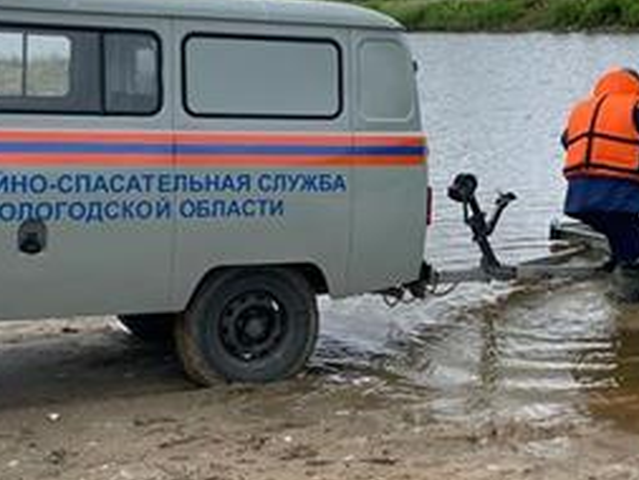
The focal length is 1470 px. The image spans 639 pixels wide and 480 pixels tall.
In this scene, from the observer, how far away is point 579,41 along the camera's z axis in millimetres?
46342

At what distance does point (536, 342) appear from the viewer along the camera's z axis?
981 cm

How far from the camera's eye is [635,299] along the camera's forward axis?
10.8 metres

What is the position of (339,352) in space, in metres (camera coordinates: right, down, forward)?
(0.13, 0.73, 9.64)

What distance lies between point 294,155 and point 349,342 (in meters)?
1.98

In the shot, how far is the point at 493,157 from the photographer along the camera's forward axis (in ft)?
66.4

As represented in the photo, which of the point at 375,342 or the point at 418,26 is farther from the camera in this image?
the point at 418,26

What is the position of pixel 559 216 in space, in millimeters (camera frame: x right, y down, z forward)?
(2441, -244, 14941)

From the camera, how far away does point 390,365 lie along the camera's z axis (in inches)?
365

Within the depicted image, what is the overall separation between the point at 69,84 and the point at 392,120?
1963 millimetres

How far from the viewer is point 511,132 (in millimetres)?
23436

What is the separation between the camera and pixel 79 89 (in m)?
7.88

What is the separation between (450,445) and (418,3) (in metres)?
63.0

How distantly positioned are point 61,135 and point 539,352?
3.52 metres

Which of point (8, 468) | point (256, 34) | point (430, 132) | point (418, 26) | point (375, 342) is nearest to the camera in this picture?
point (8, 468)

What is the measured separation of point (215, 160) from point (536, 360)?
8.39 feet

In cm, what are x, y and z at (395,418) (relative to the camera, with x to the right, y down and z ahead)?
(41, 96, 797)

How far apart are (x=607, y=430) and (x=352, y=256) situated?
1868mm

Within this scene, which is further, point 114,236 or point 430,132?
point 430,132

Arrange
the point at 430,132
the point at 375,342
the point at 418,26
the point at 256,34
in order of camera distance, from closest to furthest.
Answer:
the point at 256,34 < the point at 375,342 < the point at 430,132 < the point at 418,26

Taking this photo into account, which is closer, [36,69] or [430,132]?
[36,69]

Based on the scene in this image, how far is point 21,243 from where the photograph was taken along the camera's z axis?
25.5 feet

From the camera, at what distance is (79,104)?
789 centimetres
